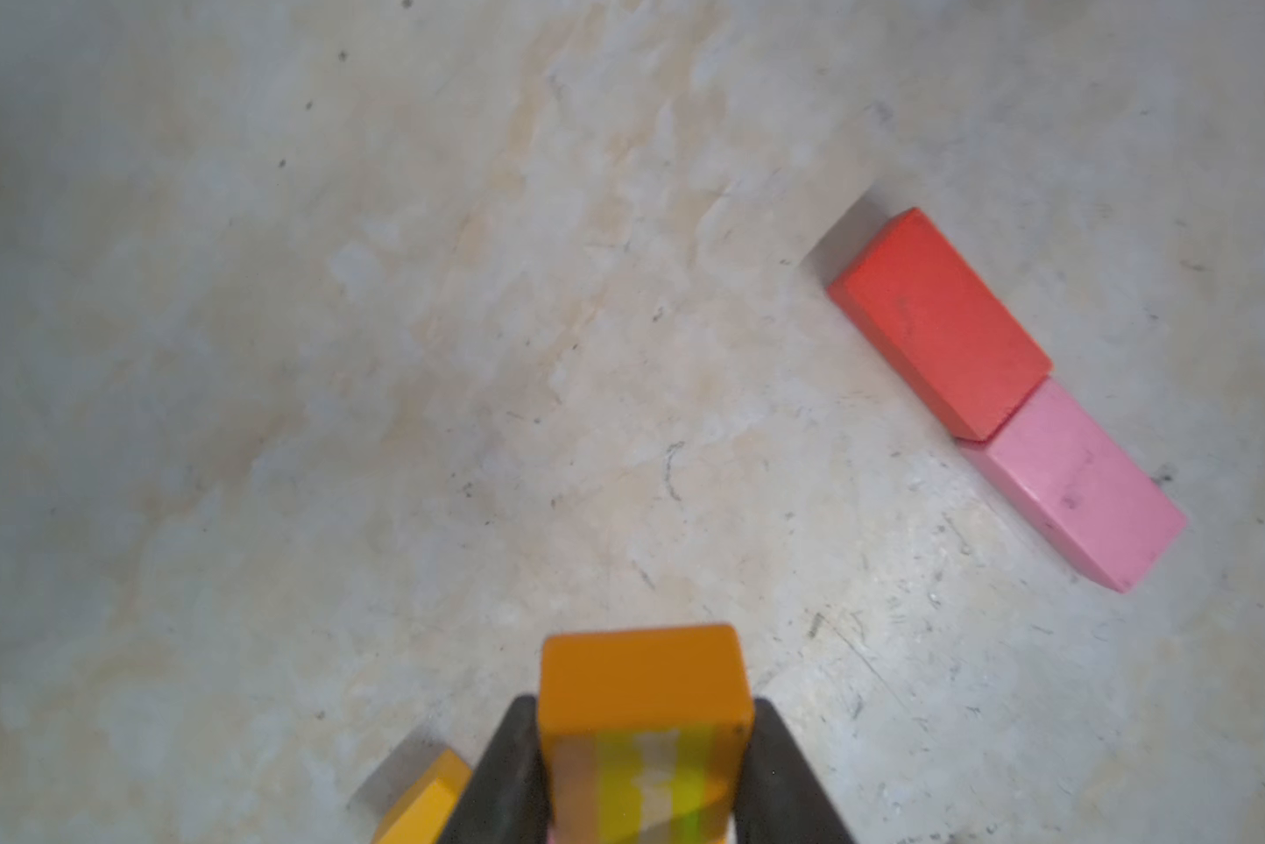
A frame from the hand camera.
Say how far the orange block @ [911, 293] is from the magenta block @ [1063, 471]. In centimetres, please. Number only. 6.4
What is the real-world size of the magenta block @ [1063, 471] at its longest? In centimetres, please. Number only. 5.8
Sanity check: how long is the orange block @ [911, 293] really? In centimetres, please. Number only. 5.9
